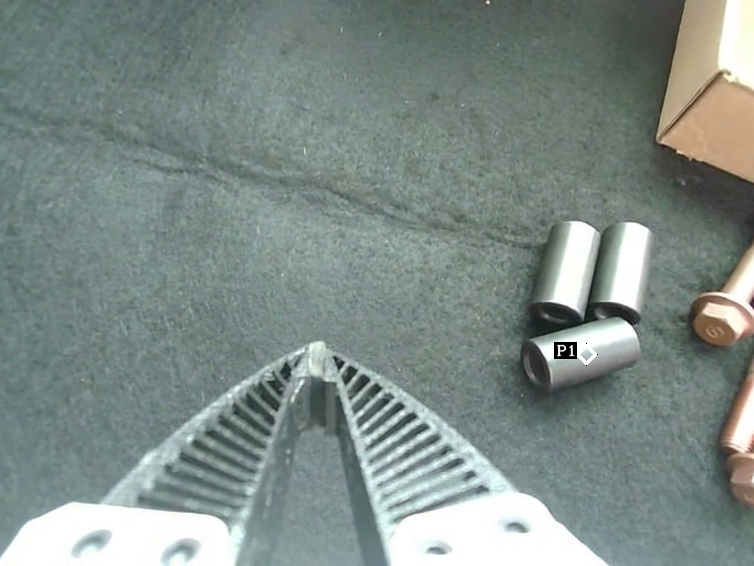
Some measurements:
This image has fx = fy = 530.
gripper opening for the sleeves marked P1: 0.02 m
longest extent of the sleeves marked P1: 0.04 m
